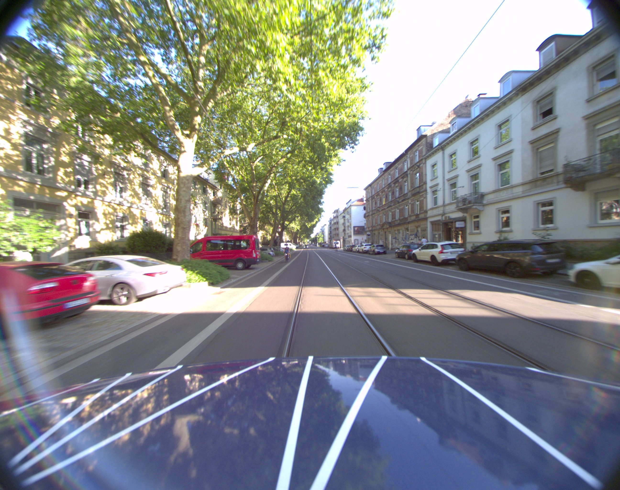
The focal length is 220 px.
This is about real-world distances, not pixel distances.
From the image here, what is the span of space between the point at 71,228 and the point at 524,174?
31.6 meters

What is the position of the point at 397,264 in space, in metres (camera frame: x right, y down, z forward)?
(6.61, 1.30, 16.61)

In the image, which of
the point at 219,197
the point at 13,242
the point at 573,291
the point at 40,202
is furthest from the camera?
the point at 219,197

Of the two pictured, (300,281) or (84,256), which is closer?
(300,281)

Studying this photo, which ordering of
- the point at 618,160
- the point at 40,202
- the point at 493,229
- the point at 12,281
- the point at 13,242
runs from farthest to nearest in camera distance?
the point at 493,229 > the point at 40,202 > the point at 618,160 > the point at 13,242 > the point at 12,281

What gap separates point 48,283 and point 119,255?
557 inches

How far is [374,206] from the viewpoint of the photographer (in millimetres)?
49866

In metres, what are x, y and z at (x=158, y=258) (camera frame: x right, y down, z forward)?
(-13.42, 1.01, 19.13)

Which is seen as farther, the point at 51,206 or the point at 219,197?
the point at 219,197

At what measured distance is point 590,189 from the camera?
39.3 feet

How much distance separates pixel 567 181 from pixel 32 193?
30.5m

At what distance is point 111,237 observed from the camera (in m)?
18.4

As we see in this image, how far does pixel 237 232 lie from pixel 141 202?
30.0 meters

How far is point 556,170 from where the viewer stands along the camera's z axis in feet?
44.2

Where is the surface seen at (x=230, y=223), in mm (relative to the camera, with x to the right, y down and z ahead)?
(-17844, -5231, 48221)

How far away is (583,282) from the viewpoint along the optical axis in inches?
290

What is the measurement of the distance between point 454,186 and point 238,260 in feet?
76.6

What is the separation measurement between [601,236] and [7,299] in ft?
73.3

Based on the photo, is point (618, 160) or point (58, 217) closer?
point (618, 160)

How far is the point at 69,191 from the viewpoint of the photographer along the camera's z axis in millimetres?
14403

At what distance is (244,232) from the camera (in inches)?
2365

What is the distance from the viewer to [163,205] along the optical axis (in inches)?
1011

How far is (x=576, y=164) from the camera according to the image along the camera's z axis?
41.0ft
